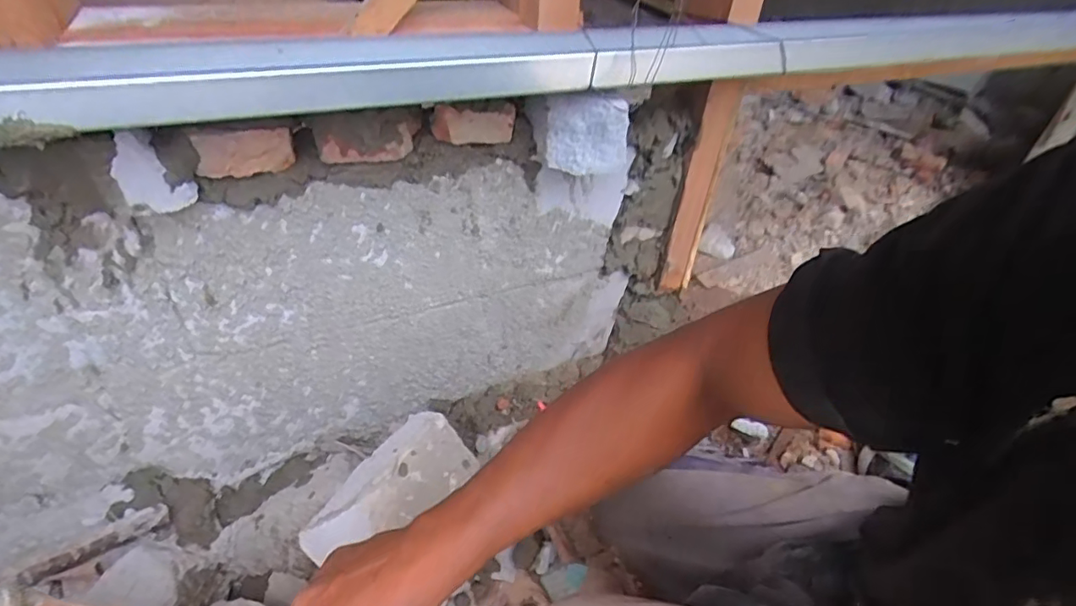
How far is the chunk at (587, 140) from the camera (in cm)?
57.3
